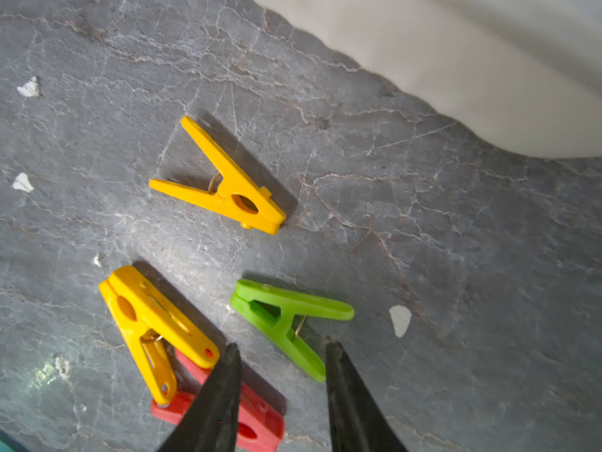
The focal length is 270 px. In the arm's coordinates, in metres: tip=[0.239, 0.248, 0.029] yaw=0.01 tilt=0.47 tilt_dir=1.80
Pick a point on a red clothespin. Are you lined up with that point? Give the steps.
Red clothespin: pixel (260, 421)
Going straight down, the gripper lands at: (281, 345)
Offset right in the picture ≈ -0.008 m
Offset up in the picture ≈ -0.030 m
Picture right, in the arm's axes = (cos(yaw), sin(yaw)) = (cos(0.01), sin(0.01)) = (1.000, 0.010)
Picture up, in the arm's axes = (-sin(yaw), cos(yaw)) = (-0.010, 1.000)
Move = offset right × picture right + offset up × picture up = -0.008 × (1.000, 0.010) + (-0.030) × (-0.010, 1.000) = (-0.008, -0.030) m
Target = tip + move = (0.239, 0.248) + (-0.008, -0.030) = (0.231, 0.218) m
Distance to move = √((-0.008)² + (-0.030)²) = 0.031 m
Lined up (within 0.02 m)? 0.031 ≥ 0.02, so no
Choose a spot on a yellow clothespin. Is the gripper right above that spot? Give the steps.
Yellow clothespin: pixel (260, 215)
Going straight down, the gripper lands at: (281, 345)
Offset right in the picture ≈ -0.009 m
Offset up in the picture ≈ 0.048 m
Picture right, in the arm's axes = (cos(yaw), sin(yaw)) = (cos(0.01), sin(0.01)) = (1.000, 0.010)
Picture up, in the arm's axes = (-sin(yaw), cos(yaw)) = (-0.010, 1.000)
Move = offset right × picture right + offset up × picture up = -0.009 × (1.000, 0.010) + 0.048 × (-0.010, 1.000) = (-0.009, 0.048) m
Target = tip + move = (0.239, 0.248) + (-0.009, 0.048) = (0.230, 0.296) m
Distance to move = √((-0.009)² + 0.048²) = 0.049 m
Lined up (within 0.02 m)? 0.049 ≥ 0.02, so no
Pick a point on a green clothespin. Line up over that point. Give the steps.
Green clothespin: pixel (294, 304)
Going straight down, the gripper lands at: (281, 345)
Offset right in the picture ≈ 0.005 m
Offset up in the picture ≈ 0.016 m
Picture right, in the arm's axes = (cos(yaw), sin(yaw)) = (cos(0.01), sin(0.01)) = (1.000, 0.010)
Picture up, in the arm's axes = (-sin(yaw), cos(yaw)) = (-0.010, 1.000)
Move = offset right × picture right + offset up × picture up = 0.005 × (1.000, 0.010) + 0.016 × (-0.010, 1.000) = (0.005, 0.016) m
Target = tip + move = (0.239, 0.248) + (0.005, 0.016) = (0.244, 0.264) m
Distance to move = √(0.005² + 0.016²) = 0.017 m
Lined up before the move (within 0.02 m)? 0.017 < 0.02, so yes
